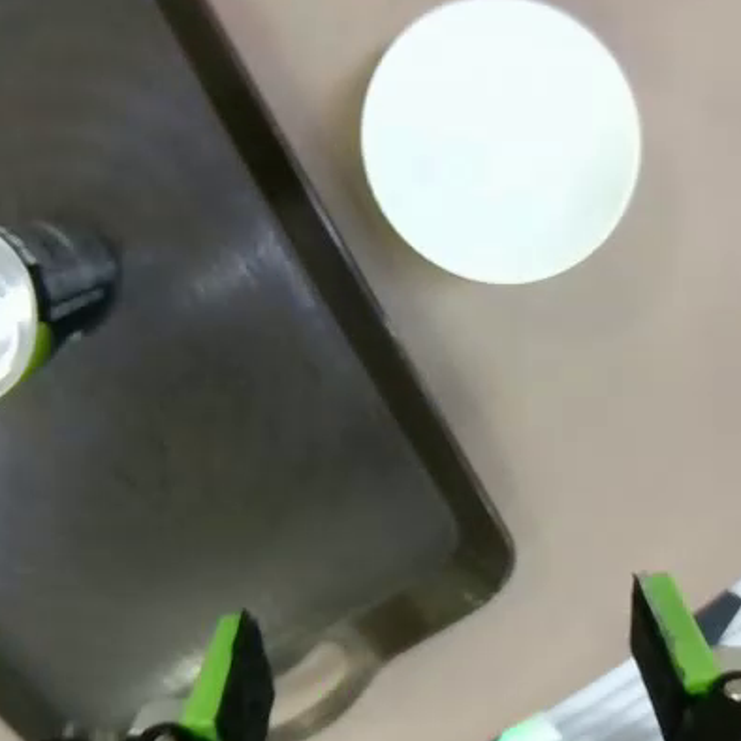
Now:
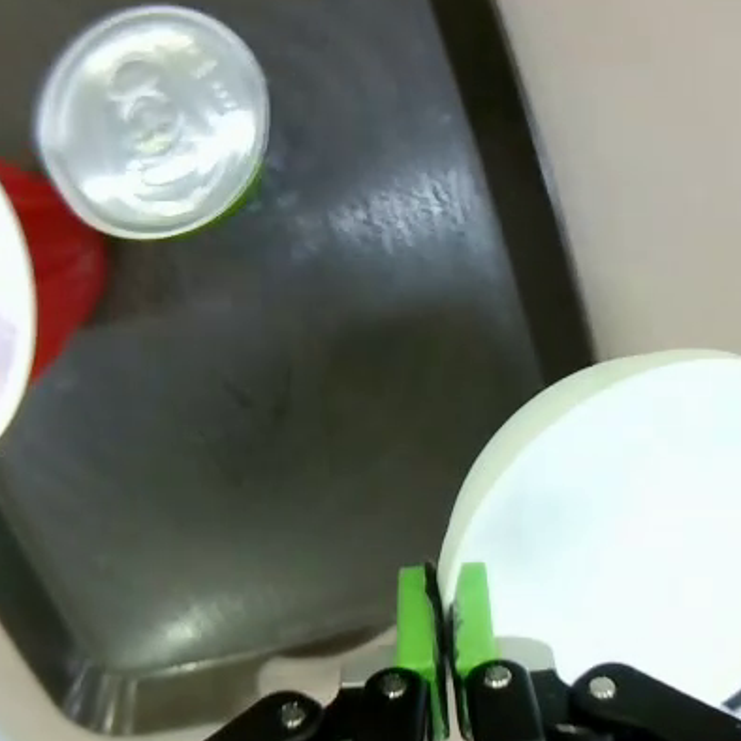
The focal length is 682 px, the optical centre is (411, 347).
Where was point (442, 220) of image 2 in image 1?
[261, 291]
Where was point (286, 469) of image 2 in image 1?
[188, 530]
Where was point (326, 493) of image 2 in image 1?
[226, 544]
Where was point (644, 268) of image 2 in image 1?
[461, 286]
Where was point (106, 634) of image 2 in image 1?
[83, 698]
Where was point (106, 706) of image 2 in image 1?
out of view
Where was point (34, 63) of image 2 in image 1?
out of view
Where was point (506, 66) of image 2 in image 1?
[277, 147]
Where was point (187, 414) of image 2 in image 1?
[94, 501]
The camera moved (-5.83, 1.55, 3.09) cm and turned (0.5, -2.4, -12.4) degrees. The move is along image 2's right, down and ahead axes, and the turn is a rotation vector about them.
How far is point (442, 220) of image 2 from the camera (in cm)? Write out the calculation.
Same point in image 1: (261, 291)
Lens distortion: small
With the camera's turn undone = (261, 291) rotated by (-0.5, 2.4, 12.4) degrees = (305, 270)
Disparity in x = 305 - 442 = -137 px
Pixels from centre = 305 - 411 = -106 px
Depth = (focal length · move right - pixels from centre · move ahead) / disparity = (682 · (-5.83) - (-106) · 3.09) / (-137) = (-3976.06 - (-327.54)) / (-137) = -3648.52 / (-137) = 26.6 cm
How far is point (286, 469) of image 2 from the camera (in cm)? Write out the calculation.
Same point in image 1: (188, 530)
Lens distortion: too large to triangulate
Estimated depth ≈ 27.9 cm
